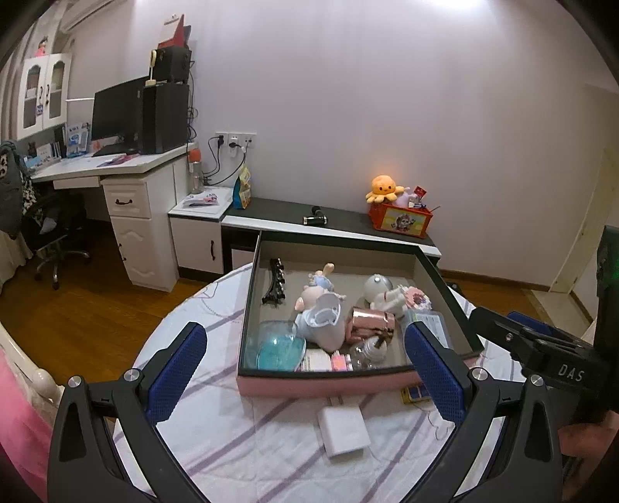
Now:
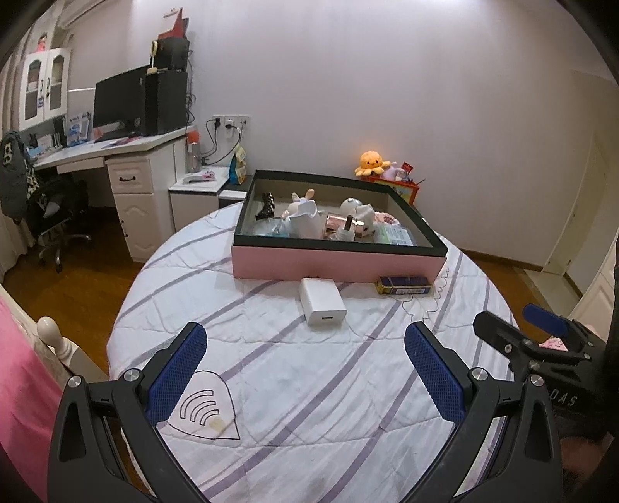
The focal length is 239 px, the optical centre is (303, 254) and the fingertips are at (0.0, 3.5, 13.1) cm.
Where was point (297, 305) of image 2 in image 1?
[316, 432]
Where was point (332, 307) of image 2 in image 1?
[355, 444]
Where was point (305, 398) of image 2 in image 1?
out of view
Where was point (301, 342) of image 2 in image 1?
[321, 478]
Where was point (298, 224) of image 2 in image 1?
[317, 332]
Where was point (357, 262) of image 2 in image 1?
[383, 379]
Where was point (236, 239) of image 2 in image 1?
[242, 371]
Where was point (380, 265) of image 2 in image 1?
[409, 377]
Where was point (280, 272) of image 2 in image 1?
[295, 395]
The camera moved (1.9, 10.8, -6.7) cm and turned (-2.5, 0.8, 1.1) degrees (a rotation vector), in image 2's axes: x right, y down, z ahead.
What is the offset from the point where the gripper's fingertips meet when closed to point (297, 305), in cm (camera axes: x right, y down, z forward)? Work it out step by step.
Same point in image 1: (316, 432)
Lens distortion: too large to triangulate
Depth ≈ 25.5 cm
Right of the camera = (x - centre x) × depth / focal length = (297 - 303) × 25.5 / 239 = -0.6 cm
Down from the camera = (y - centre y) × depth / focal length = (305 - 254) × 25.5 / 239 = 5.4 cm
From the fingertips = (right, down, depth) - fingertips = (-0.6, 5.4, 25.5) - (0.0, 3.5, 13.1) = (-0.6, 1.9, 12.4) cm
Between the fingers? no
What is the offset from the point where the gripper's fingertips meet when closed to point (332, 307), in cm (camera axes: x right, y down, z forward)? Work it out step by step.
Same point in image 1: (355, 444)
Lens distortion: too large to triangulate
Depth ≈ 23.4 cm
Right of the camera = (x - centre x) × depth / focal length = (332 - 303) × 23.4 / 239 = 2.8 cm
Down from the camera = (y - centre y) × depth / focal length = (307 - 254) × 23.4 / 239 = 5.2 cm
From the fingertips = (right, down, depth) - fingertips = (2.8, 5.2, 23.4) - (0.0, 3.5, 13.1) = (2.8, 1.7, 10.3) cm
Between the fingers? no
